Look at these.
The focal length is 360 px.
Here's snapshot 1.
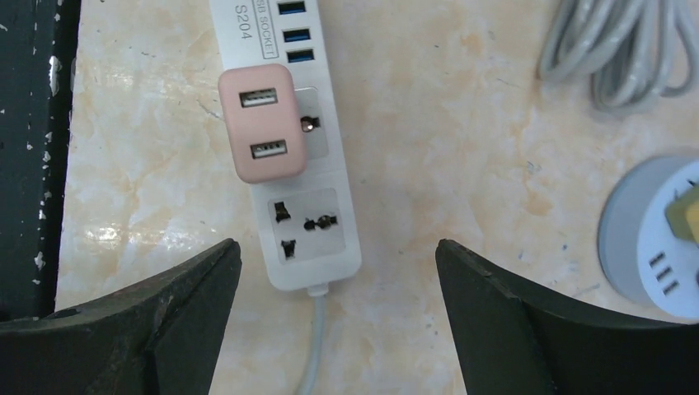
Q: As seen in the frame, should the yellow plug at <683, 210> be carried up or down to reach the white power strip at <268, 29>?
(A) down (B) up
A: (B) up
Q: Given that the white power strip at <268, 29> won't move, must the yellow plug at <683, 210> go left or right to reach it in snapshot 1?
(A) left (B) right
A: (A) left
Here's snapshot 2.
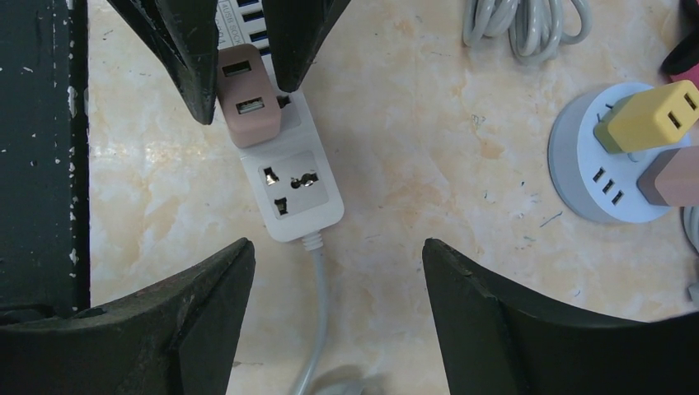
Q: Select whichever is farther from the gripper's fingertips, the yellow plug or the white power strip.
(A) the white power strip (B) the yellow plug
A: (B) the yellow plug
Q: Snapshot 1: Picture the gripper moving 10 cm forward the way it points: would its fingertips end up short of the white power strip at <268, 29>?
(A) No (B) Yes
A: (A) No
